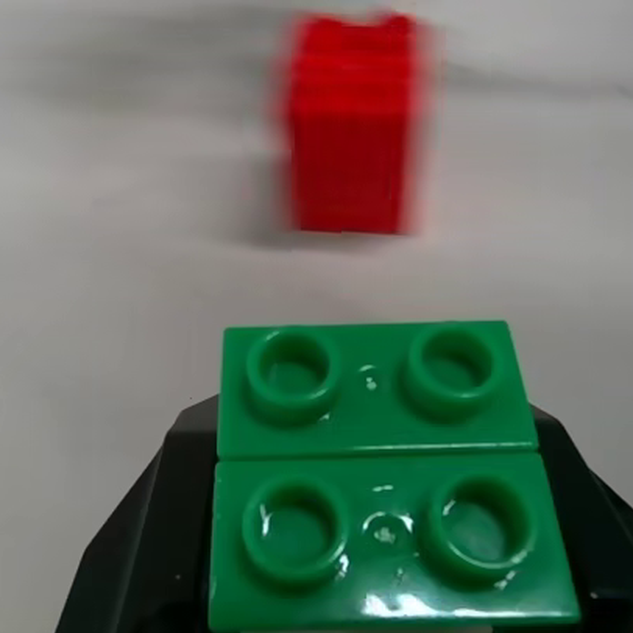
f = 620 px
Cropping slivers off the image's lower edge, which object is lost sooner, the green cube at (334, 390) or the red cube at (351, 89)? Answer: The green cube.
If someone said the green cube at (334, 390) is nearer the camera than the red cube at (351, 89), would they be wrong or right? Answer: Right.
In a camera coordinate system whose z axis points into the scene, would the red cube at (351, 89) sit at a lower z than the green cube at (334, 390)? Answer: No.
Reading the picture as a north-up map, is the green cube at (334, 390) further north than the red cube at (351, 89)? Answer: No.
